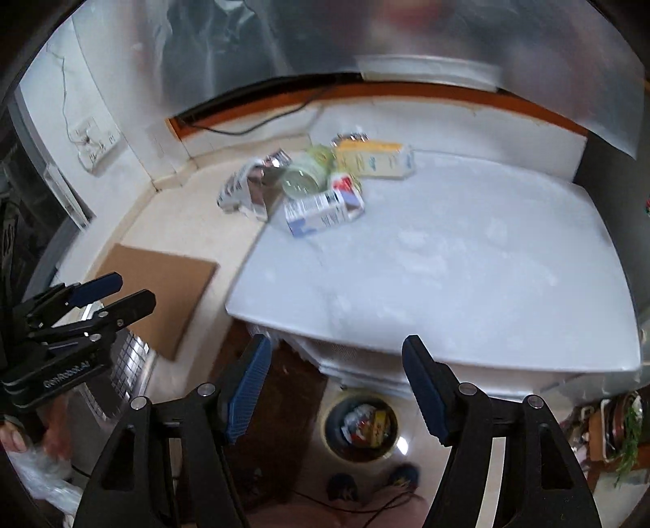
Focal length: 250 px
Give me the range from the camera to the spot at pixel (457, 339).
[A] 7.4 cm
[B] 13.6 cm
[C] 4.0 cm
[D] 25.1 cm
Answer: D
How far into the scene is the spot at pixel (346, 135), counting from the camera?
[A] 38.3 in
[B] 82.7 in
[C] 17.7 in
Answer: C
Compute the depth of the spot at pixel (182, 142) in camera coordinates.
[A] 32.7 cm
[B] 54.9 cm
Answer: B
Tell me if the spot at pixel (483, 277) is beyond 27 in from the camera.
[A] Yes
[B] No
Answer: B
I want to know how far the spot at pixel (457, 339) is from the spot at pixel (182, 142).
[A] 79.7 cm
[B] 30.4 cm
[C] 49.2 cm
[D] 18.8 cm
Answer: A
